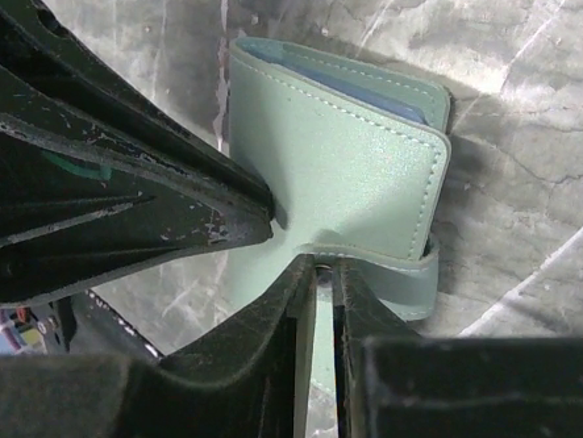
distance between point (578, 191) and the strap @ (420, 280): 5 cm
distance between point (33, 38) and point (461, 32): 11 cm
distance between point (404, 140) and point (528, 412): 10 cm
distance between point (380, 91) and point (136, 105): 7 cm
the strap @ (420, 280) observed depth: 14 cm
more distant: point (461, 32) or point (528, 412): point (461, 32)
